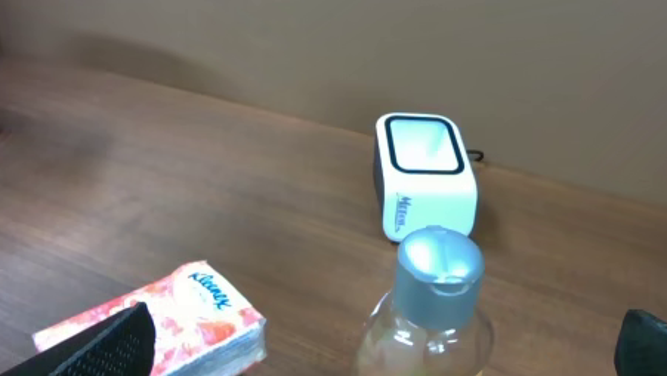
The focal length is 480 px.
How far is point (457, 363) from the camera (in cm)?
17.7
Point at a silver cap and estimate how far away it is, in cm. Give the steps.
Location: (441, 265)
Edges: (425, 328), (448, 230)
Size in the image = sqrt((448 - 425)^2 + (328 - 230)^2) = 101 px
Physical size: about 3.6 cm
Depth = focal length * physical size / size in the image = 480 * 3.6 / 101 = 17.1 cm
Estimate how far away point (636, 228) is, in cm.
52.3
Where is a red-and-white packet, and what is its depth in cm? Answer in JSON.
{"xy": [207, 321], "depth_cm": 19.8}
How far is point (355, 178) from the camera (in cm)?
56.6
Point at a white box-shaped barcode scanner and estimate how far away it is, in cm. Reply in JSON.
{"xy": [425, 181], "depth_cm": 44.5}
